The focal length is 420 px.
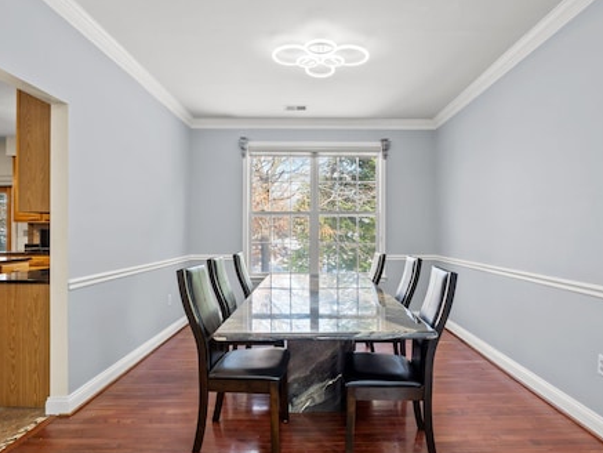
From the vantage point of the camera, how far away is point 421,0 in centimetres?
261

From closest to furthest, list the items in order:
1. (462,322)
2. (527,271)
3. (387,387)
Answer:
(387,387), (527,271), (462,322)

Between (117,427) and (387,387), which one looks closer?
(387,387)

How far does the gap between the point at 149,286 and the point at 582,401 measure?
11.6 feet

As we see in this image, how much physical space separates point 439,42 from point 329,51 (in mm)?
845

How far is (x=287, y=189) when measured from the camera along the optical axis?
5.59 meters

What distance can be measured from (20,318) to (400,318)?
2.43m

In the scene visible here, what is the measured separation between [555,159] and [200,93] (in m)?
3.35

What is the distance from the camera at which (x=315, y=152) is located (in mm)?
5508

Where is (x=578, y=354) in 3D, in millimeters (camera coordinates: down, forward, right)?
(784, 2496, 1703)

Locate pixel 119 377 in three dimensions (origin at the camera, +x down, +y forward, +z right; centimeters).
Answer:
(119, 331, -143)

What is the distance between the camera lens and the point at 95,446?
226 cm

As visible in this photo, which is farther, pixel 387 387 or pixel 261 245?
pixel 261 245

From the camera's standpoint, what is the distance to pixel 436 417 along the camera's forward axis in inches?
101

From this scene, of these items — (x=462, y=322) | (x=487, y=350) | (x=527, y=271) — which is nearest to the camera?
(x=527, y=271)

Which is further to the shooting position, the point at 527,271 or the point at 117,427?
the point at 527,271

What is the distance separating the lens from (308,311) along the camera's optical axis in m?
2.31

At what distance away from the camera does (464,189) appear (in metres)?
4.46

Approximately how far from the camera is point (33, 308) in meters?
2.76

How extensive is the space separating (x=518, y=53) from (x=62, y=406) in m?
4.08

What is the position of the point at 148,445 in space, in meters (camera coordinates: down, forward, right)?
(1.18, 2.26, -0.83)

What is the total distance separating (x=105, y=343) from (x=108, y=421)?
0.73 meters

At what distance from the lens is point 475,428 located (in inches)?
94.5
